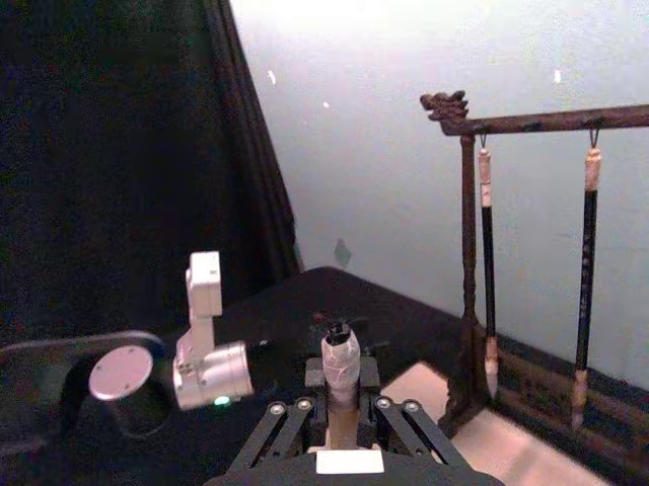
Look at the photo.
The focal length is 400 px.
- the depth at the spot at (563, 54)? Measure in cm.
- About 41.4 cm
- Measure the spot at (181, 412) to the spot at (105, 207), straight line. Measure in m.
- About 0.486 m
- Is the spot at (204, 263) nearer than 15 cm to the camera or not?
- No
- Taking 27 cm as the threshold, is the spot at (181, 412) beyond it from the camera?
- Yes
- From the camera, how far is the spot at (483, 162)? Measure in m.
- About 0.337 m
